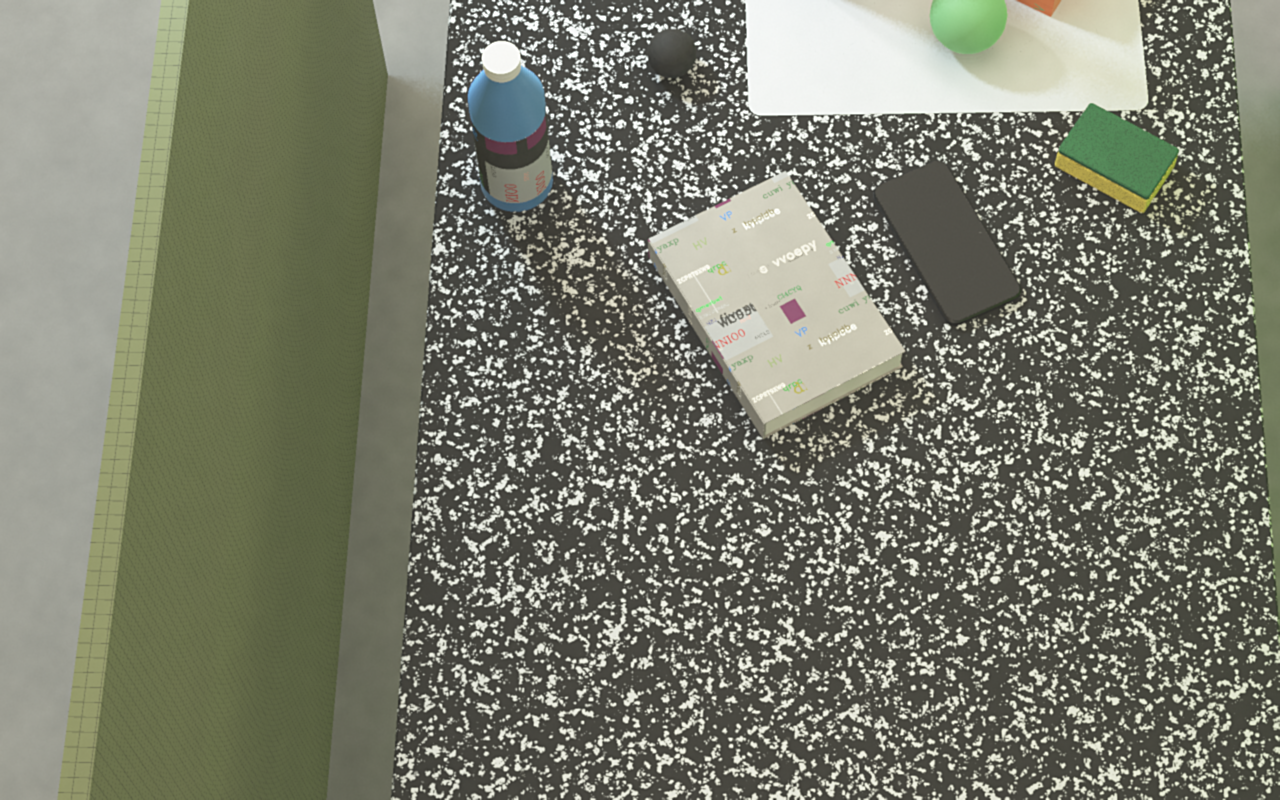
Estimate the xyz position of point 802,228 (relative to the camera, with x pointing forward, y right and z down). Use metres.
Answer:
(2.139, 0.136, -0.143)

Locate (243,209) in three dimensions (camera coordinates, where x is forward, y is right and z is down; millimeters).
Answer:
(2080, -322, -154)

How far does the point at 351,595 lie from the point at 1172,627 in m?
0.984

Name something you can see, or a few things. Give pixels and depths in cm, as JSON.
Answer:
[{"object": "sponge", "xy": [1116, 157], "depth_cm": 216.4}, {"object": "phone", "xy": [946, 243], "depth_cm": 215.6}]

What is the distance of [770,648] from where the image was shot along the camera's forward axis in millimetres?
2017

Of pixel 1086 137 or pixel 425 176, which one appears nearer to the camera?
pixel 1086 137

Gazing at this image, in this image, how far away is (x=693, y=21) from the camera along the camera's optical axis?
2264 millimetres

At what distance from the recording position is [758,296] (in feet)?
6.933

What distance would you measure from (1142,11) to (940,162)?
243 mm

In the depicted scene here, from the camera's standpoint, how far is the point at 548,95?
2234 mm

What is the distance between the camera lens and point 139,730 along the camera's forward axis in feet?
5.711

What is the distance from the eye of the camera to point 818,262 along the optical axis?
2125mm

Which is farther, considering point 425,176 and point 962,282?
point 425,176

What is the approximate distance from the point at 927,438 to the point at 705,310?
0.210 metres

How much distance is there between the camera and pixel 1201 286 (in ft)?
7.032

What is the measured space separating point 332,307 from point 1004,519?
2.655 feet

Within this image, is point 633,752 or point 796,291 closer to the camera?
point 633,752

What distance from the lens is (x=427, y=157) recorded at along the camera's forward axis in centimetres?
290.7
